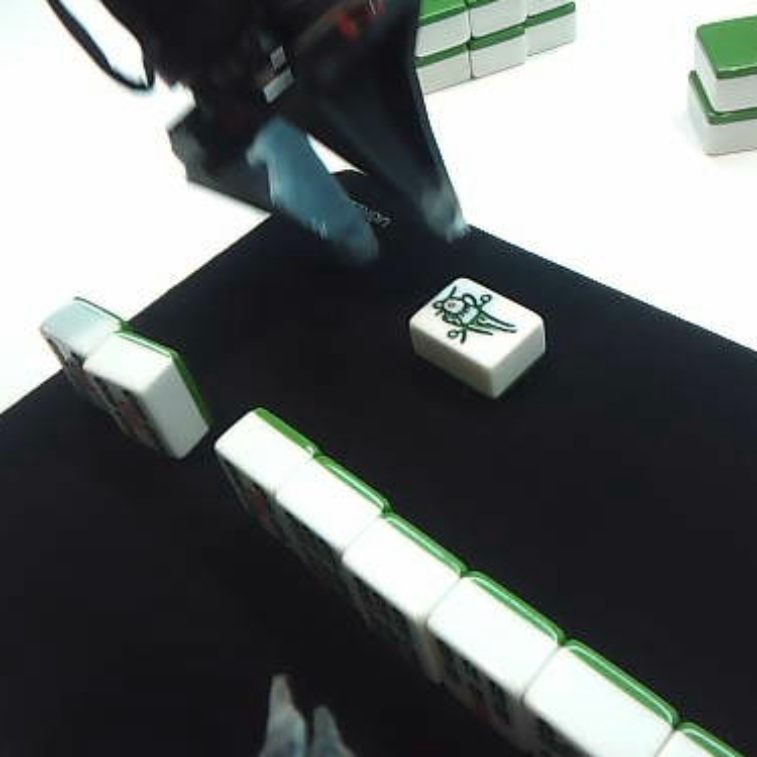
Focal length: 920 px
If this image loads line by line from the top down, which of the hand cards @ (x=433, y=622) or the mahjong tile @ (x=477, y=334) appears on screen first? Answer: The mahjong tile
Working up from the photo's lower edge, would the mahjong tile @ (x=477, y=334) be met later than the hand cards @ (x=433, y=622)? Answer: Yes
